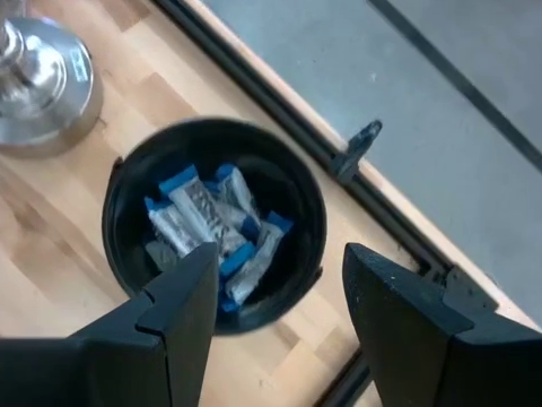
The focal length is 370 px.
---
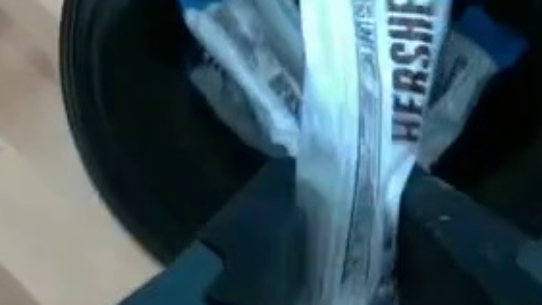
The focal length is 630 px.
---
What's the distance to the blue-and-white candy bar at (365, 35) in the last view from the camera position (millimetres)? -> 94
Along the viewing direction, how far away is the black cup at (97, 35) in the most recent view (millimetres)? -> 182
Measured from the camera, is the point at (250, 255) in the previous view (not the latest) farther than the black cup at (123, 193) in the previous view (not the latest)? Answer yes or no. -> yes
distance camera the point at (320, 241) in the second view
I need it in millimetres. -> 96
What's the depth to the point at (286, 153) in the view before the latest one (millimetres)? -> 276
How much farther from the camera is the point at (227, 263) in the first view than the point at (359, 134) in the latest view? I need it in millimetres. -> 203
